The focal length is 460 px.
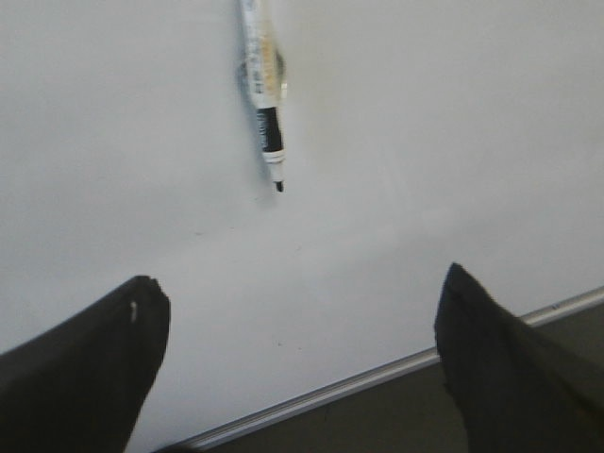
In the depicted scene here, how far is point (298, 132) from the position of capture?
32.6 cm

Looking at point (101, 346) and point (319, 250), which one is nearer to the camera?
point (101, 346)

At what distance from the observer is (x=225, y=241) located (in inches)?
13.61

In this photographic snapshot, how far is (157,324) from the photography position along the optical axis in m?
0.10

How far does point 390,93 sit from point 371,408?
29.0cm

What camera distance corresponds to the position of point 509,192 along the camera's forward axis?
0.37 meters

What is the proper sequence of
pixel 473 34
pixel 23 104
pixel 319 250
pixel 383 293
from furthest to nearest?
pixel 383 293 → pixel 319 250 → pixel 473 34 → pixel 23 104

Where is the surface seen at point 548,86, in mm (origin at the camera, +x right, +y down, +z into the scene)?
(183, -88, 347)

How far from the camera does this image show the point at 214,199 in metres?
0.33

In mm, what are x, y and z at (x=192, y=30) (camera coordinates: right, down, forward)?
(-69, -109, 291)

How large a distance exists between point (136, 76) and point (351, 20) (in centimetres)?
14.4

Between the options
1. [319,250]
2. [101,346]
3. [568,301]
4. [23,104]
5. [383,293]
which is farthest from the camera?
[568,301]

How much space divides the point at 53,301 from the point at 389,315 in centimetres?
26.3

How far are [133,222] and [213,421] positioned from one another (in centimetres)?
20.0

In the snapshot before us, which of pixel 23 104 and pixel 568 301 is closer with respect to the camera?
pixel 23 104

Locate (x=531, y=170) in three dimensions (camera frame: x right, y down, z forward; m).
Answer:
(0.182, -0.028, 0.370)

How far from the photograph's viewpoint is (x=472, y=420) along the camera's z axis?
0.305 ft

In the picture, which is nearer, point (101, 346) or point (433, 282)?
point (101, 346)

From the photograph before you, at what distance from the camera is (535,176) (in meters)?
0.37

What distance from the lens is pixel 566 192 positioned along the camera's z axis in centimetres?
38.2

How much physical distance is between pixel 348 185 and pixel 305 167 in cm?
3.7

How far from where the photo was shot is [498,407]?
84 mm

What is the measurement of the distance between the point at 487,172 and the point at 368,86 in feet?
0.40
